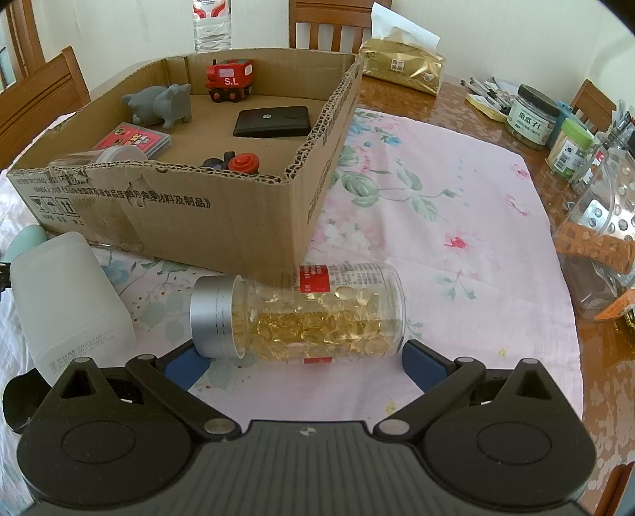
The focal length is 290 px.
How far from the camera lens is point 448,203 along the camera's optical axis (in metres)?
0.215

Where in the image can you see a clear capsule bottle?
(309, 315)

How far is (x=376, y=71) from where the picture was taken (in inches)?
14.35

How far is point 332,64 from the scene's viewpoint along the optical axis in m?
0.254

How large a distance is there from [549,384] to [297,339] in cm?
9.9

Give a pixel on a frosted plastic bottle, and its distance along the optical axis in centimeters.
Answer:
(67, 301), 10.9 centimeters

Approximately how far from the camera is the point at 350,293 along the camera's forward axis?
12.7cm

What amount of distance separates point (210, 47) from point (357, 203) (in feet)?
1.316

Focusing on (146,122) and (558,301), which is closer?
(558,301)

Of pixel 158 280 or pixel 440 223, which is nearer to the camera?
pixel 158 280

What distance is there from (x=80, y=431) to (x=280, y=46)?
1330 mm

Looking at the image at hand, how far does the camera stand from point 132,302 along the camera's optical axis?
16.1 cm

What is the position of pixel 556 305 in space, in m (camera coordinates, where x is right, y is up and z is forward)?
(0.187, -0.024, 0.163)

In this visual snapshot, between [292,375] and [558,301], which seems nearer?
[292,375]

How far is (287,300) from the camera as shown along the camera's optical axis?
0.423 feet

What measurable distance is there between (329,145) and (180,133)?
0.175 m

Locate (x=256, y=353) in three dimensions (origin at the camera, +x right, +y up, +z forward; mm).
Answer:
(-22, -34, 123)

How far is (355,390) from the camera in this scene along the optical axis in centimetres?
13.8

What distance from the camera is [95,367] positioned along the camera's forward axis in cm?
7.1
